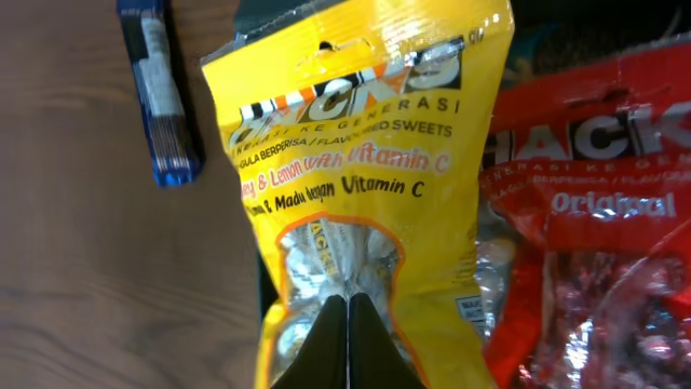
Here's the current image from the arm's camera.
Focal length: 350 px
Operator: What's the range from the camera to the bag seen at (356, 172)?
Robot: 107 millimetres
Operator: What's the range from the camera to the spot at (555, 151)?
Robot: 126 millimetres
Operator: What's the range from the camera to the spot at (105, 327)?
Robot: 328 millimetres
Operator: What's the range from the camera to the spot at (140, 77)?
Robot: 242 millimetres
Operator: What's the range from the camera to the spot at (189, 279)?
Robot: 279 millimetres
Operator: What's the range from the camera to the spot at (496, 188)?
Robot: 133 millimetres
